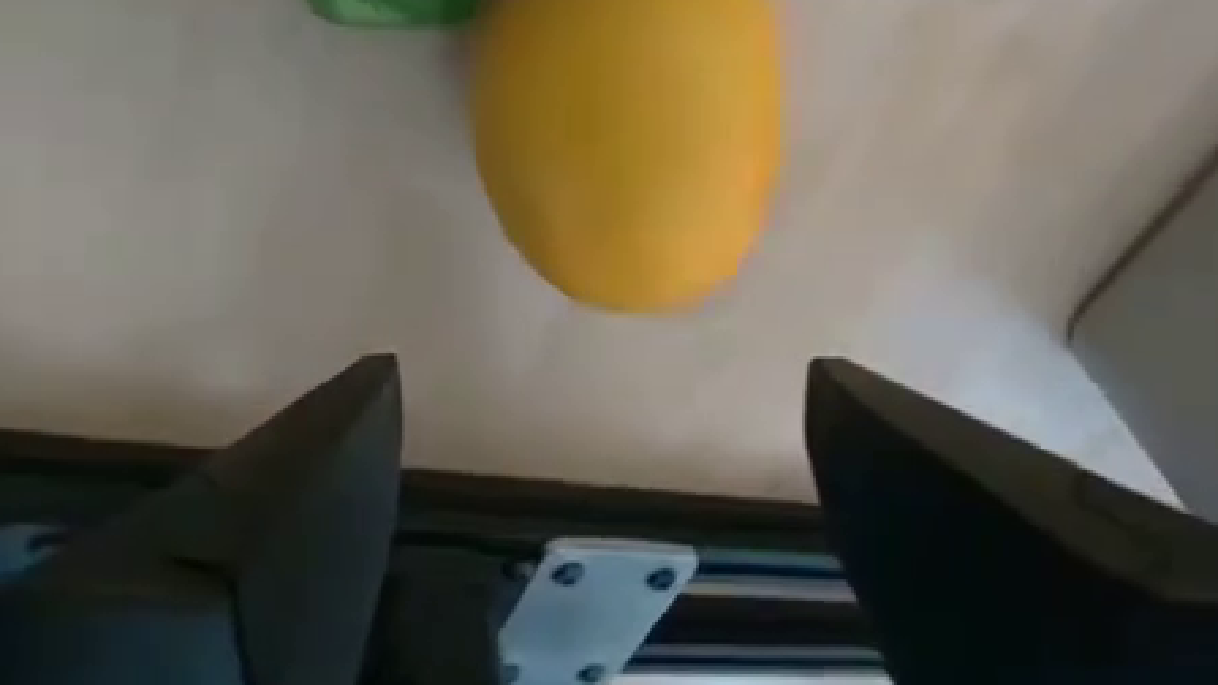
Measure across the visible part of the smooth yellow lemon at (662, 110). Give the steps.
True size ≈ 5.1 cm
Opposite edges: (474, 110), (781, 110)
Size in the image = 781 − 474 = 307 px
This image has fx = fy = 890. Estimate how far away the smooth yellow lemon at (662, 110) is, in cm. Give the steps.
Depth = focal length × true size / size in the image = 890 × 5.1 / 307 = 14.8 cm
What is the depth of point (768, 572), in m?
0.28
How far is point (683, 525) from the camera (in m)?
0.27
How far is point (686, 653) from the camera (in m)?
0.30
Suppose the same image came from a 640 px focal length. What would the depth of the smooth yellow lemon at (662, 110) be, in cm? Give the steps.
Depth = focal length × true size / size in the image = 640 × 5.1 / 307 = 10.6 cm
